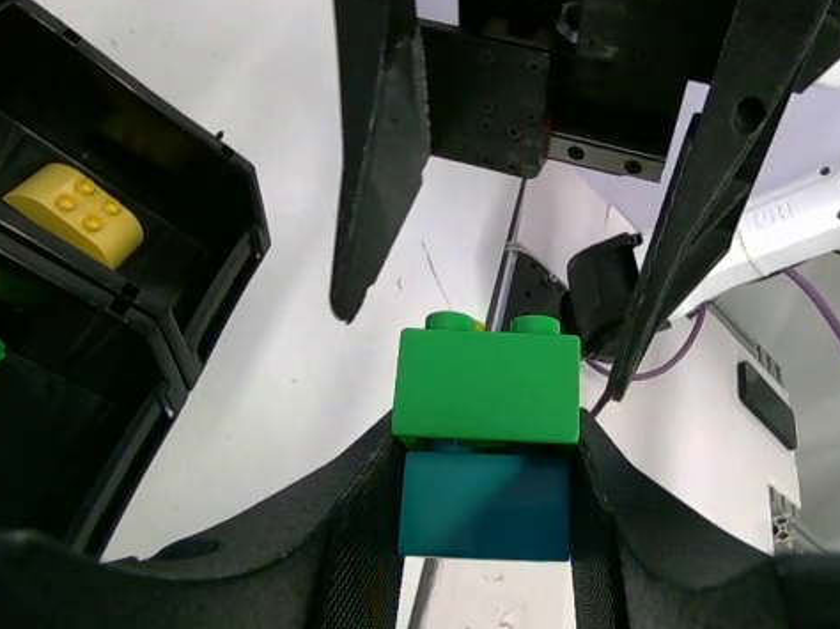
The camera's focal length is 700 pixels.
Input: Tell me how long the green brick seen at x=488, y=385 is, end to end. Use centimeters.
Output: 2.9 cm
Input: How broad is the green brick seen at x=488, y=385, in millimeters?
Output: 18 mm
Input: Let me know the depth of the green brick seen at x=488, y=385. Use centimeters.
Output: 11.2 cm
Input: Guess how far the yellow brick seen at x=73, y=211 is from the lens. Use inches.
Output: 14.3 in
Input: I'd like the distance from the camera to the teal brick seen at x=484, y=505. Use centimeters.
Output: 11.4 cm
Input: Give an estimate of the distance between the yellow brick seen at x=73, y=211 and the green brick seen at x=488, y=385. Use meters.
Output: 0.349 m
